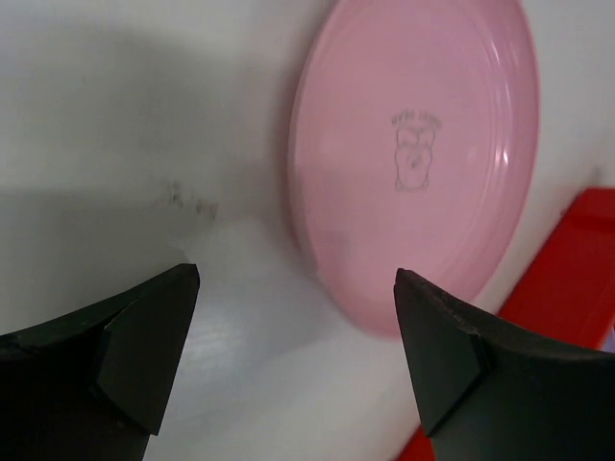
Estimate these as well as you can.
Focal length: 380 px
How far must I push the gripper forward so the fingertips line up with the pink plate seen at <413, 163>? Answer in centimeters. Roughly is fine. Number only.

9

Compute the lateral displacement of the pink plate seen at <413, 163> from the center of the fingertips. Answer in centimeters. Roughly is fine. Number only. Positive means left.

-7

